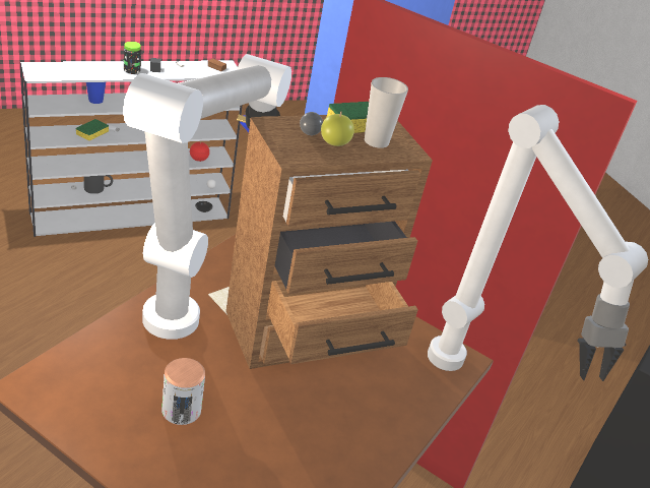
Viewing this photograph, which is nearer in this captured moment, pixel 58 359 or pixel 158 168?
pixel 158 168

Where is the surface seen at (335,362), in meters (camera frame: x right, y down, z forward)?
(0.023, 0.253, 1.669)

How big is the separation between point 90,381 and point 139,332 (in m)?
0.163

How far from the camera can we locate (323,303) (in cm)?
160.4

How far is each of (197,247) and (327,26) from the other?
1.355 meters

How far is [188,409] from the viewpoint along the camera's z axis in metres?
1.439

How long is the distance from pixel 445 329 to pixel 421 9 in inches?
60.45

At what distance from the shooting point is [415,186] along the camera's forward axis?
1451 millimetres

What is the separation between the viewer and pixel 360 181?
54.82 inches

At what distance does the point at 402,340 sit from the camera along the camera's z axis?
5.023 ft

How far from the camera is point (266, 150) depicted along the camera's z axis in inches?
54.65

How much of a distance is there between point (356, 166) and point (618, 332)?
1.860 ft

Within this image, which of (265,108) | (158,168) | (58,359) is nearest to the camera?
(158,168)

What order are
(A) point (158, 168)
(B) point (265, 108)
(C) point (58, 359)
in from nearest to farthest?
(A) point (158, 168), (C) point (58, 359), (B) point (265, 108)

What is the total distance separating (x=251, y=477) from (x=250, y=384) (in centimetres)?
22.2

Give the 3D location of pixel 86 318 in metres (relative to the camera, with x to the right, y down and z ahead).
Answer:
(-0.852, 0.267, 2.790)

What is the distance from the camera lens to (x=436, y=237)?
2.106 meters

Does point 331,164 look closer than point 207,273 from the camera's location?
Yes

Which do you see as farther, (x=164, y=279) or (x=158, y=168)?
(x=164, y=279)

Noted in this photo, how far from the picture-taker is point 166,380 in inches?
55.68

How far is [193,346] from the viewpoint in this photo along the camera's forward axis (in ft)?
5.365

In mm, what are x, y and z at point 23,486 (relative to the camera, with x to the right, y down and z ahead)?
(-856, 688, 2217)

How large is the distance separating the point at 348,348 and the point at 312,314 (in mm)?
161
